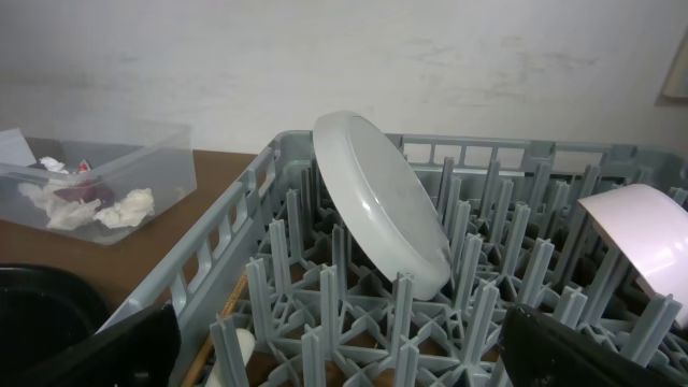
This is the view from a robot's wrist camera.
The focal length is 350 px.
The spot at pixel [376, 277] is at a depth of 333 mm.
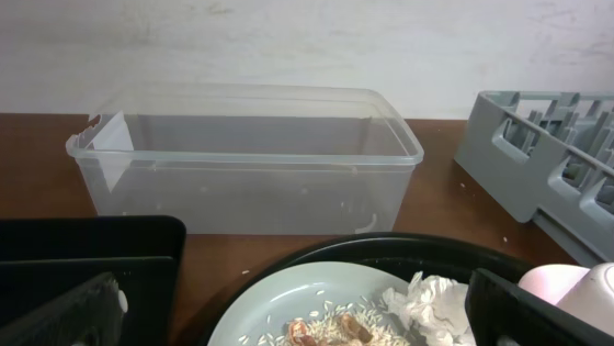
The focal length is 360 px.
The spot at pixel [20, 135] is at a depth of 494 mm.
